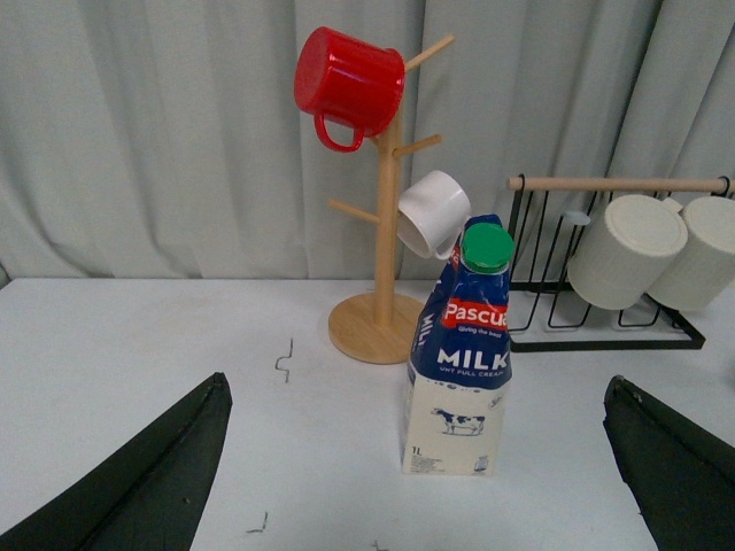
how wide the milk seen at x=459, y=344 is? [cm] 6.9 cm
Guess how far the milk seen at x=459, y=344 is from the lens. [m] 0.292 m
